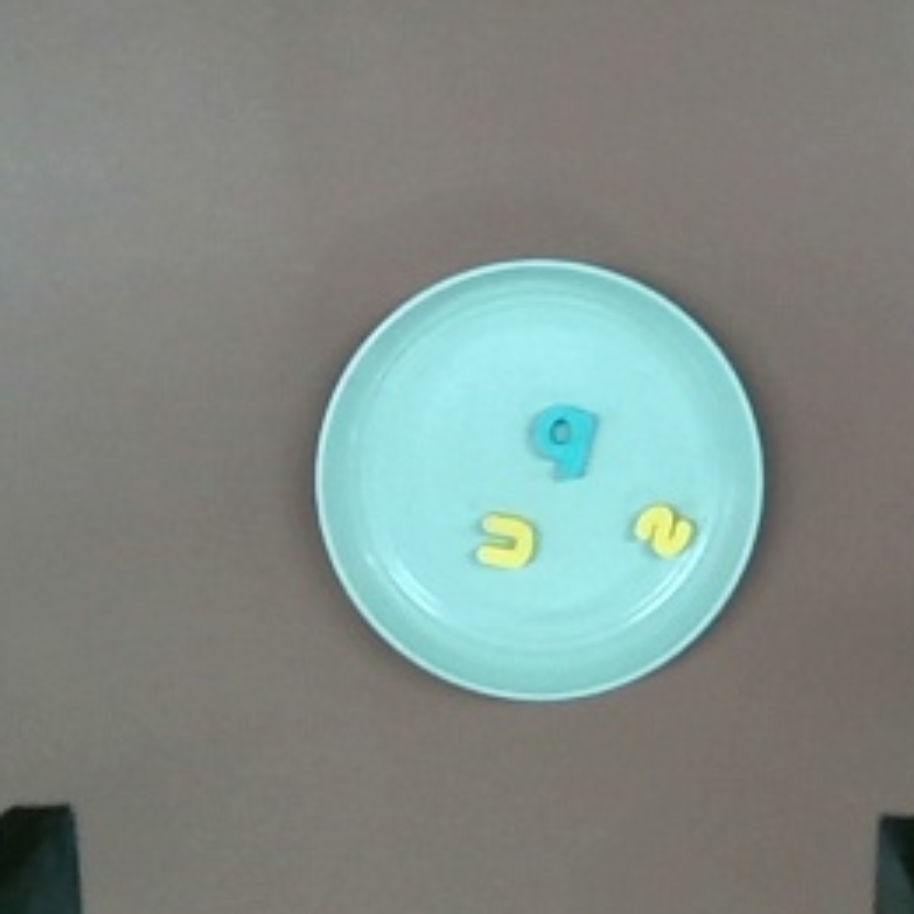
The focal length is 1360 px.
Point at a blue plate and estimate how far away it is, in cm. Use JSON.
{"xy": [537, 460], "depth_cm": 62.5}
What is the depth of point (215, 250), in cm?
62.0
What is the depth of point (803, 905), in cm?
64.5
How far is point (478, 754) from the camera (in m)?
0.639
